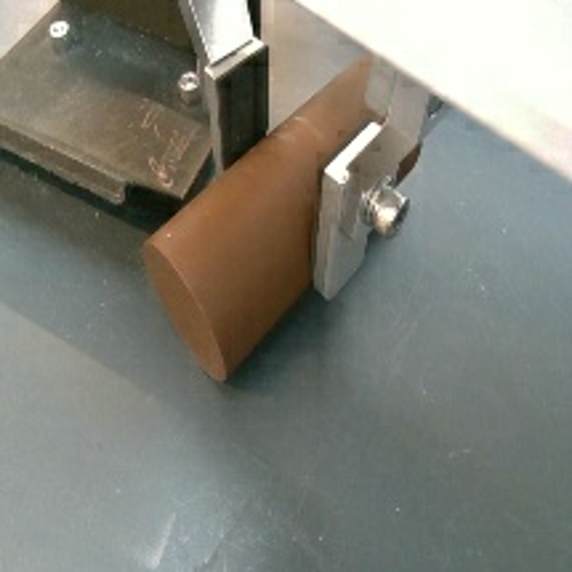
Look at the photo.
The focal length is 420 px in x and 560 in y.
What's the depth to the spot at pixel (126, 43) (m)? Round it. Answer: 0.21 metres
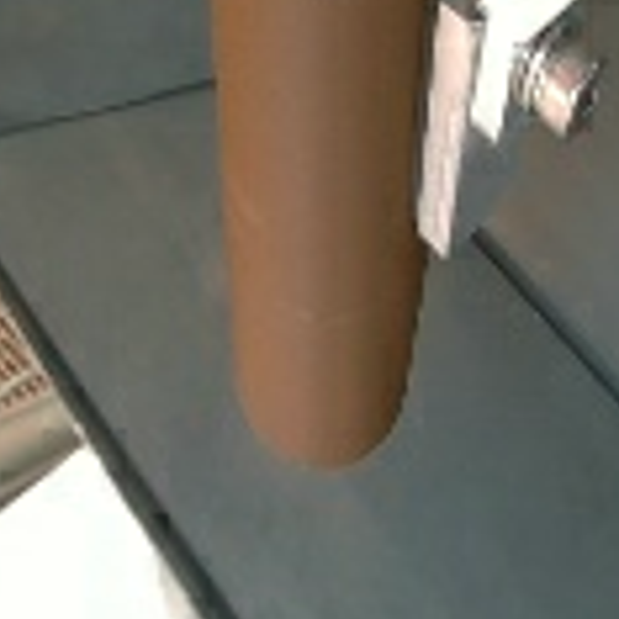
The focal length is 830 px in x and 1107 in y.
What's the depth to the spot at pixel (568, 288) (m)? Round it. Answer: 0.45 metres
